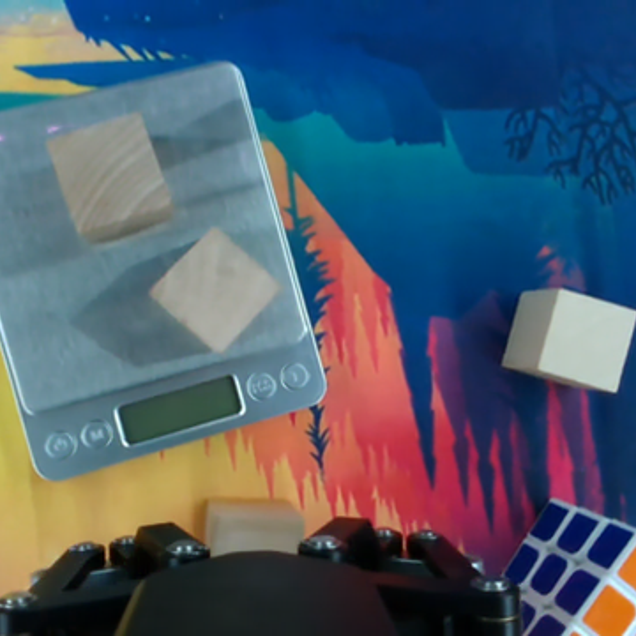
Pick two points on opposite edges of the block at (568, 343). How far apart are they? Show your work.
Actual size ≈ 3.1 cm
Edge pixels: (559, 380), (581, 294)
Apparent size = √((581 − 559)² + (380 − 294)²) = 89 px
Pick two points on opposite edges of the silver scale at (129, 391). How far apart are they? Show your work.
Actual size ≈ 12.5 cm
Edge pixels: (86, 93), (187, 441)
Apparent size = √((187 − 86)² + (441 − 93)²) = 362 px
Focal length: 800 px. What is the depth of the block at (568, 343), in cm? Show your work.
Distance from the camera = focal length × actual size / apparent size = 800 × 3.1 / 89 = 27.9 cm
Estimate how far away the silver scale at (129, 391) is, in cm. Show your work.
Distance from the camera = focal length × actual size / apparent size = 800 × 12.5 / 362 = 27.6 cm
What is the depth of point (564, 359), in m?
0.281
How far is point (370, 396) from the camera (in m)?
0.302
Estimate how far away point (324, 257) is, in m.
0.299
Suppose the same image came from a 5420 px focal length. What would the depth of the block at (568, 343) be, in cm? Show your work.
Distance from the camera = focal length × actual size / apparent size = 5420 × 3.1 / 89 = 188.8 cm
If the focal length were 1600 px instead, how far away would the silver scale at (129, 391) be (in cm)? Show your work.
Distance from the camera = focal length × actual size / apparent size = 1600 × 12.5 / 362 = 55.2 cm
